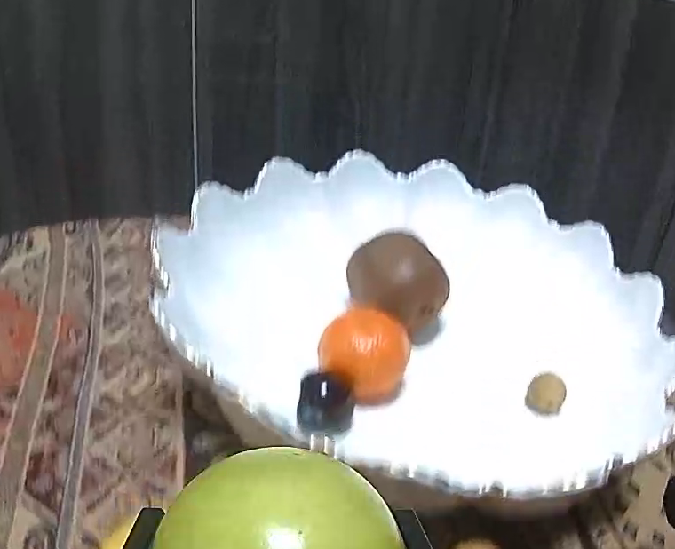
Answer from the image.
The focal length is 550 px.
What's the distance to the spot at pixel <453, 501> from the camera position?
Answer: The spot at pixel <453, 501> is at a depth of 0.173 metres.
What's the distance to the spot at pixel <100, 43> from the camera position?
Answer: The spot at pixel <100, 43> is at a depth of 0.620 metres.
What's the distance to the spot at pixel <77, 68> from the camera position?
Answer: The spot at pixel <77, 68> is at a depth of 0.627 metres.
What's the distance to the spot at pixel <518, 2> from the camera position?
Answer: The spot at pixel <518, 2> is at a depth of 0.696 metres.
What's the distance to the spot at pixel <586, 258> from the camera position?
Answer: The spot at pixel <586, 258> is at a depth of 0.335 metres.
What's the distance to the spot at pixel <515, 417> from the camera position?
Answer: The spot at pixel <515, 417> is at a depth of 0.270 metres.
